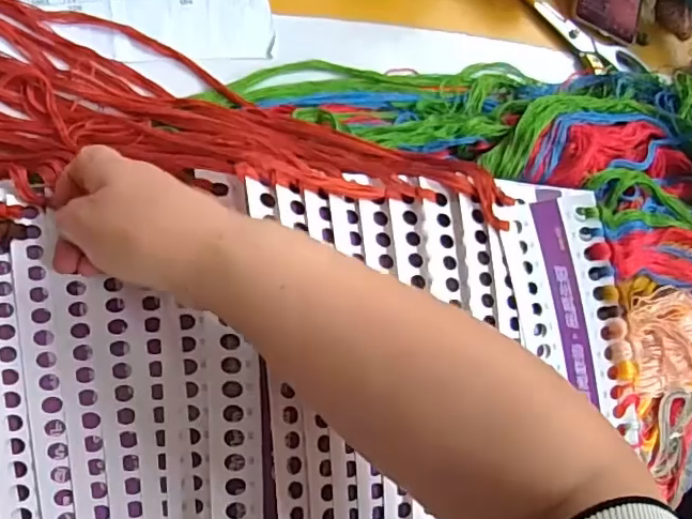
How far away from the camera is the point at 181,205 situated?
0.978 ft

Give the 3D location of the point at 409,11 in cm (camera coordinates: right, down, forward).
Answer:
(6.6, -20.7, 53.5)

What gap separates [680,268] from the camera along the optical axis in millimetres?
490

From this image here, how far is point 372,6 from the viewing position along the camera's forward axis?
0.526 metres

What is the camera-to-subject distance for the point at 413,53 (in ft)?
1.705

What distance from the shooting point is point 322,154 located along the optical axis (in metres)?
0.433

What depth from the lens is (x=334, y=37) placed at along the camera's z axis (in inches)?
19.51

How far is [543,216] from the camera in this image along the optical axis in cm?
44.5

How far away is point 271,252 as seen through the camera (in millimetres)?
292

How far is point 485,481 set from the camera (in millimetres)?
275
